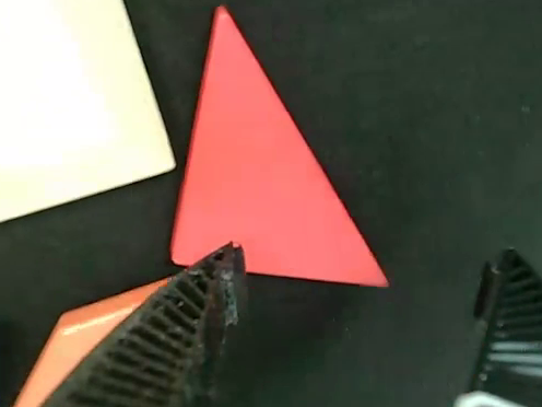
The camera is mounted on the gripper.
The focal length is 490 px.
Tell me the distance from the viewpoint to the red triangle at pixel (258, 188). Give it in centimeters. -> Estimated at 14.6 centimeters.
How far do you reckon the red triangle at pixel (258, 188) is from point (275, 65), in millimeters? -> 36 millimeters
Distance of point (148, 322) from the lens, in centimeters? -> About 10.1 centimeters.
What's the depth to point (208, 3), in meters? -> 0.124 meters from the camera.
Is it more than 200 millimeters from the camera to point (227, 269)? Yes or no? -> no
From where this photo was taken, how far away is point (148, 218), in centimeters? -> Its depth is about 14.2 centimeters.
